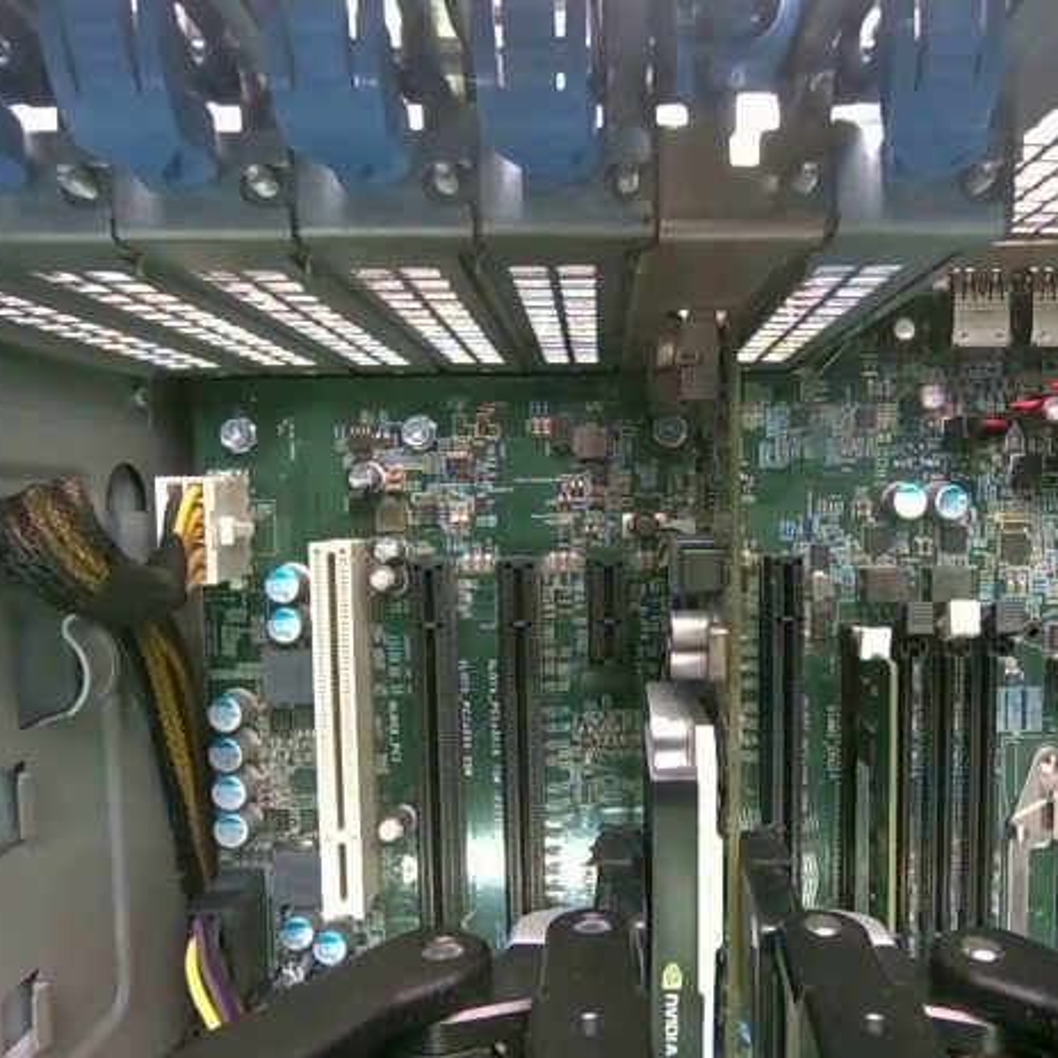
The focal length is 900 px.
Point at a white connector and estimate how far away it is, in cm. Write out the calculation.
Pixel: (334, 559)
Edges: (338, 540), (351, 916)
Apparent size = √((351 − 338)² + (916 − 540)²) = 376 px
Actual size ≈ 8.5 cm
Depth = focal length × actual size / apparent size = 900 × 8.5 / 376 = 20.3 cm
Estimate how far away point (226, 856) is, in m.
0.21
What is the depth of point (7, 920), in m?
0.15
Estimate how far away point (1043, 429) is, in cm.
21.2
